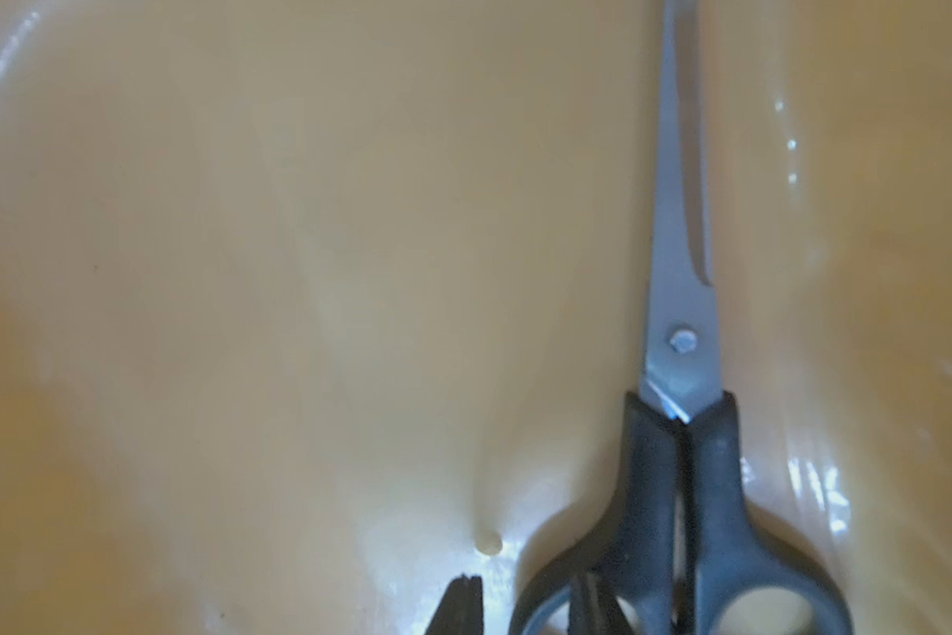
Input: How far away is the broad bright blade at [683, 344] from the hand's fingertips?
[A] 48 mm
[B] 26 mm
Output: A
Input: Before approaching the black-handled steel scissors, how far must I move horizontally and vertically to be lined up?
[A] right by 25 mm / down by 27 mm
[B] left by 25 mm / down by 27 mm
[C] right by 25 mm / up by 27 mm
[D] left by 25 mm / up by 27 mm
Output: C
Input: Along the line the hand is pointing, how far ahead of the fingertips does the black-handled steel scissors lie, in mm?
Output: 12 mm
